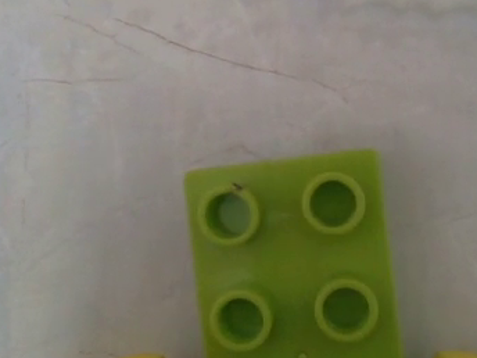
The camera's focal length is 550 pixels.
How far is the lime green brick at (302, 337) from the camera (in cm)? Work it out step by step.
Actual span ≈ 2.8 cm
Edges: (207, 350), (397, 326)
Span in pixels = √((397 - 207)² + (350 - 326)²) = 192 px
Depth = focal length · actual span / span in pixels = 550 · 2.8 / 192 = 8.0 cm
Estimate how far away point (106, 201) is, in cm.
9.9
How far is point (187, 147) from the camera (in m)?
0.10
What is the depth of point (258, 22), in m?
0.10
